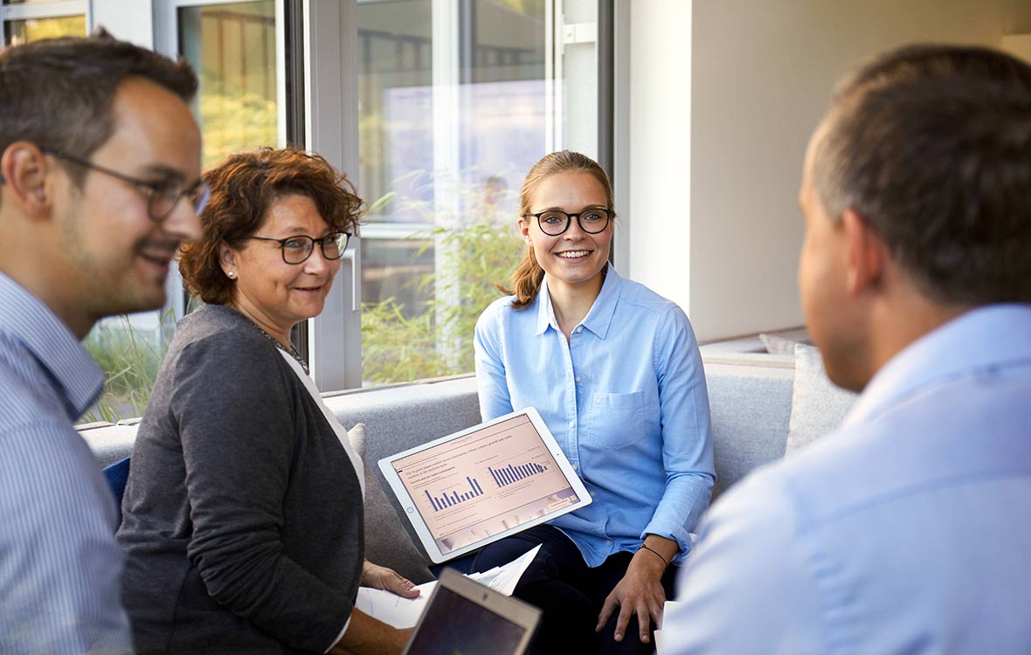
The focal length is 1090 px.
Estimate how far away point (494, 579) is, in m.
2.055
